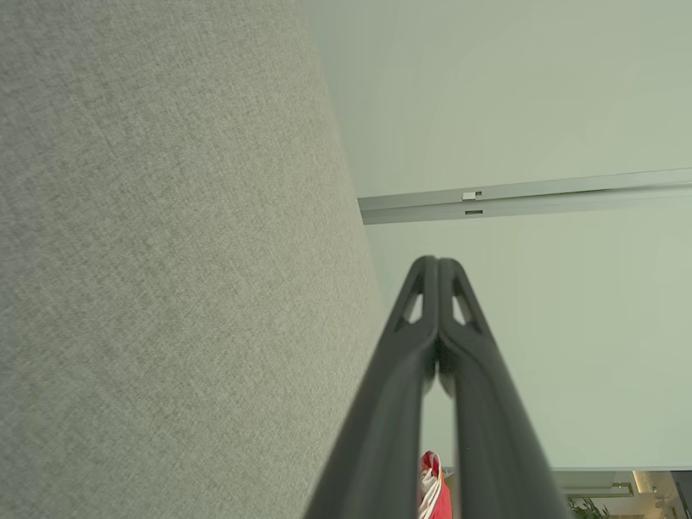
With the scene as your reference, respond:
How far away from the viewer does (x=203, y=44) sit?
8.55 inches

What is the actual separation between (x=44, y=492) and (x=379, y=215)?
2.341ft

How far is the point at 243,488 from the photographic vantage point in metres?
0.232

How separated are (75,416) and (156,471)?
1.83 inches

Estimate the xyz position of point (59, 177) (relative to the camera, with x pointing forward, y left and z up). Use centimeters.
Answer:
(15.1, 9.3, 2.7)

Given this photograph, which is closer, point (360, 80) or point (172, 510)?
point (172, 510)

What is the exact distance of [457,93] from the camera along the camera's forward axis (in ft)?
2.147

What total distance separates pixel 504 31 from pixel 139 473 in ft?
2.217

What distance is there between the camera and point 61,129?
15.2 cm

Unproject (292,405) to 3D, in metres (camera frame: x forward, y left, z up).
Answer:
(0.282, 0.033, -0.095)

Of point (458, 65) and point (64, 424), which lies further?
point (458, 65)

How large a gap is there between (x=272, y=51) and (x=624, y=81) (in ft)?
1.915

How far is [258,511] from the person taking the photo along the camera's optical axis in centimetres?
24.1

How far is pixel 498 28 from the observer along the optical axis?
58.9 cm

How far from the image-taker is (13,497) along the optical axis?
13.8 cm

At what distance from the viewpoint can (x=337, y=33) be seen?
2.152 feet
